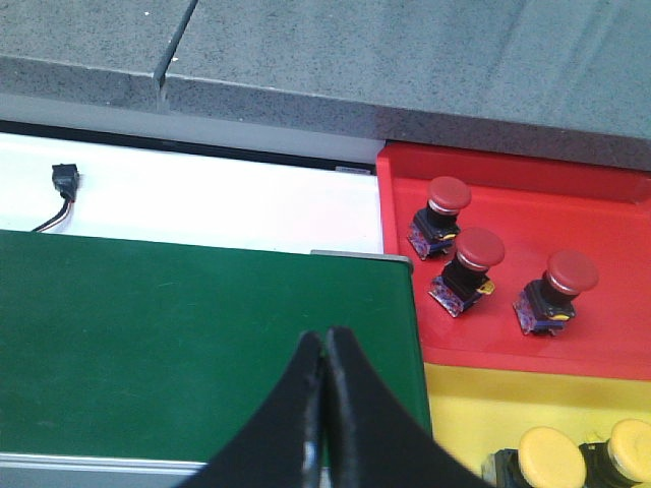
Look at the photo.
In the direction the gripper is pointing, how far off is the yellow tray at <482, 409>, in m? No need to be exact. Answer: Approx. 0.21 metres.
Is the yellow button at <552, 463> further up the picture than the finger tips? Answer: No.
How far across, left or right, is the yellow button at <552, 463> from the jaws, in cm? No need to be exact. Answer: 12 centimetres to the right, more or less.
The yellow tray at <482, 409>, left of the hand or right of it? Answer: Right, that's it.
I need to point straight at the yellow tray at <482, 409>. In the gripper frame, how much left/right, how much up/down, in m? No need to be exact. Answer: Go 0.12 metres to the right and 0.19 metres down.
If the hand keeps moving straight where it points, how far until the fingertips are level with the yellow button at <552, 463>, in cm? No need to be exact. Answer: It's 12 centimetres.
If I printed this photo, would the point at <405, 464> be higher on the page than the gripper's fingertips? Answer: No.
